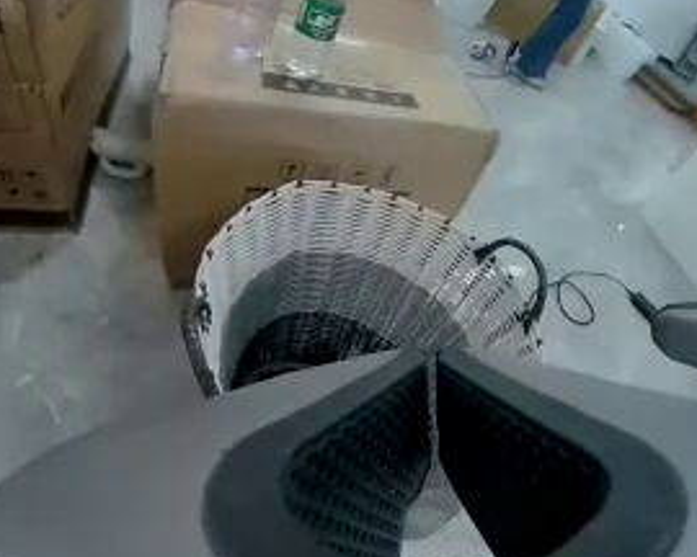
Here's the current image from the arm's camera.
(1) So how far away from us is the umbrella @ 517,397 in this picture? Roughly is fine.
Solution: No umbrella in view, so I can't say.
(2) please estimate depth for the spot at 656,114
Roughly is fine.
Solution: I'd estimate 255 centimeters.
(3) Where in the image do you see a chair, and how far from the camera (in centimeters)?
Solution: I can't answer that: there isn't a chair in the photo.
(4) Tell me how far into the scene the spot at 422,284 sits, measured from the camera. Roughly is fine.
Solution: The depth is 59 centimeters.
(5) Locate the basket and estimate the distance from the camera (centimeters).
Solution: 349,254, 59 centimeters
